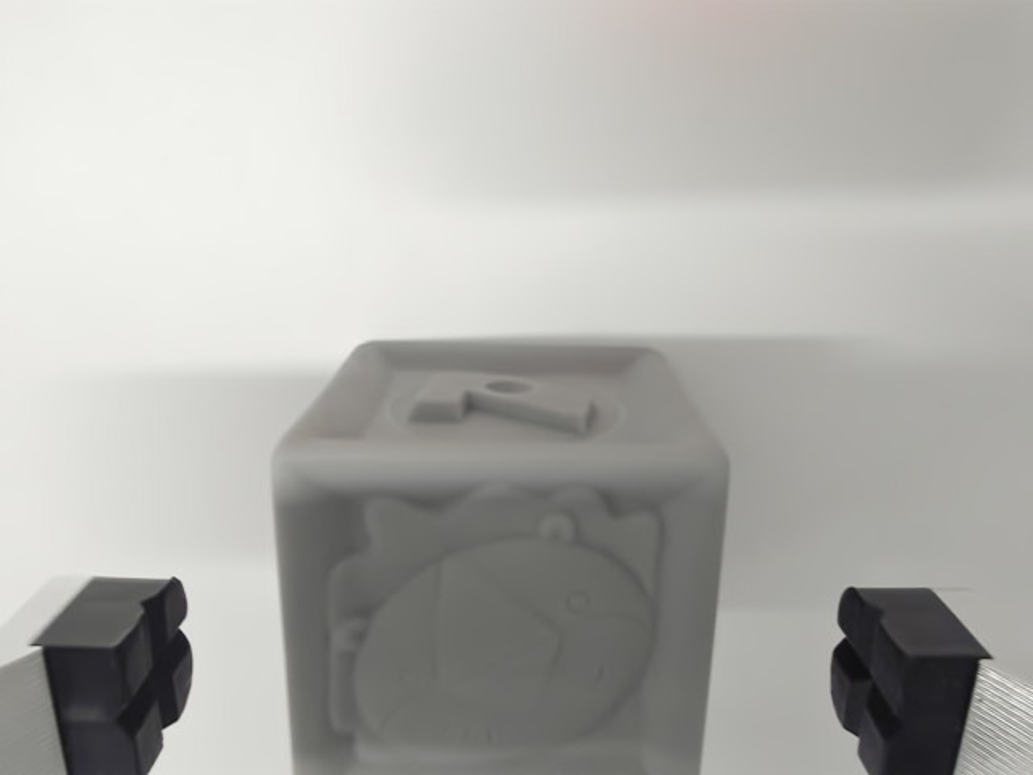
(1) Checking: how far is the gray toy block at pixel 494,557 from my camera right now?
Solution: 9.9 centimeters
